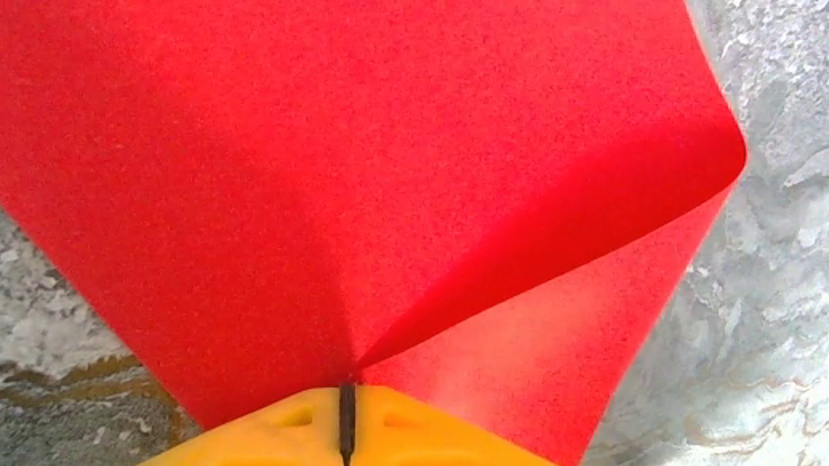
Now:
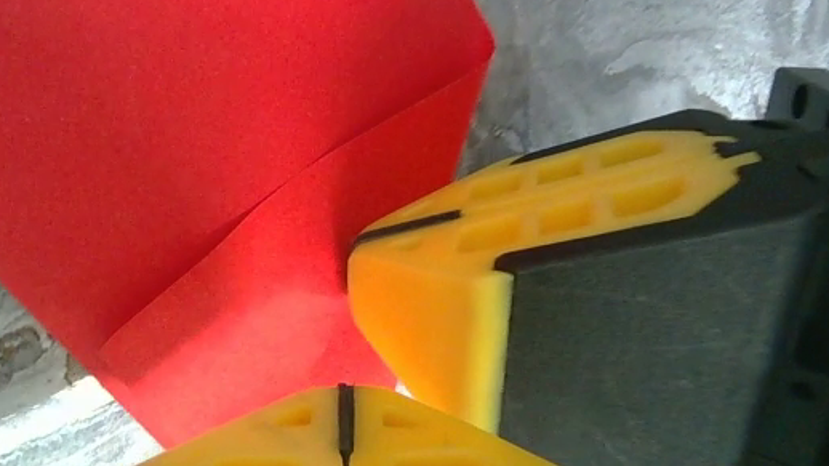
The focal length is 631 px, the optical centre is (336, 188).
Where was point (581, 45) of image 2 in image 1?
[766, 160]
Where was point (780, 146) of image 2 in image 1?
moved
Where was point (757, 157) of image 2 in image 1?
out of view
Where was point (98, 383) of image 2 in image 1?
out of view
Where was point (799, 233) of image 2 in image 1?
out of view
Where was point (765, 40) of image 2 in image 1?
out of view
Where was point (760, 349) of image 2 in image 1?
out of view
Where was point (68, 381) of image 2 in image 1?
out of view
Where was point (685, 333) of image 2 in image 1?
out of view
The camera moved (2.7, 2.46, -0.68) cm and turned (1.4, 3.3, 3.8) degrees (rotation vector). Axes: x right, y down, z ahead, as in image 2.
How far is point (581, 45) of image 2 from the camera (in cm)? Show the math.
Match in image 1: (766, 160)
Lens distortion: small
Without the rotation = (766, 160) rotated by (-1.4, -3.3, -3.8) degrees = (712, 150)
Shift in x = 712 - 581 = 131 px
Pixels from centre = 712 - 336 = 376 px
Depth = (focal length · move right - pixels from centre · move ahead) / shift = (631 · 2.7 - 376 · (-0.68)) / 131 = (1703.7 - (-255.68)) / 131 = 1959.38 / 131 = 15.0 cm
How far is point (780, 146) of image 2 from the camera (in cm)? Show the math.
Match in image 1: it moved, so can't triangulate
Depth ≈ 8.9 cm
